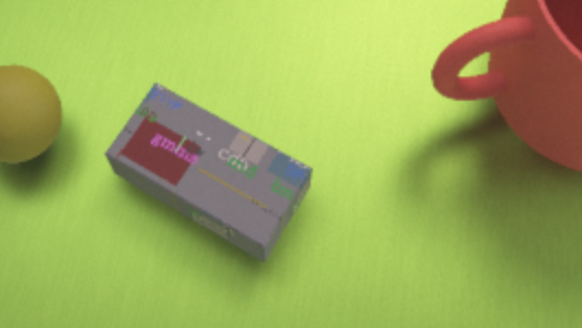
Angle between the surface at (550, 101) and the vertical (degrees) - 3 degrees
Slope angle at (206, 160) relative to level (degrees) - 0 degrees
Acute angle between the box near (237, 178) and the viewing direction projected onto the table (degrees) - 64 degrees
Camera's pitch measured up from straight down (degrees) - 20 degrees
